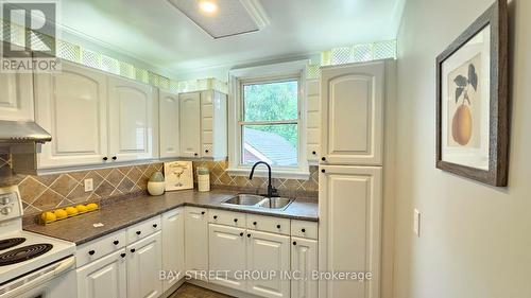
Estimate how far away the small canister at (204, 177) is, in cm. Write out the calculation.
Opposite edges: (203, 166), (204, 191)
True size ≈ 30.5 cm
Size in the image = √((204 - 203)² + (191 - 166)²) = 25 px
Focal length ≈ 240 px
Depth = focal length · true size / size in the image = 240 · 30.5 / 25 = 292.8 cm
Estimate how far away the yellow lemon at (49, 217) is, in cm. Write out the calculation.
Opposite edges: (40, 217), (56, 217)
True size ≈ 12.3 cm
Size in the image = 56 - 40 = 16 px
Depth = focal length · true size / size in the image = 240 · 12.3 / 16 = 184.5 cm
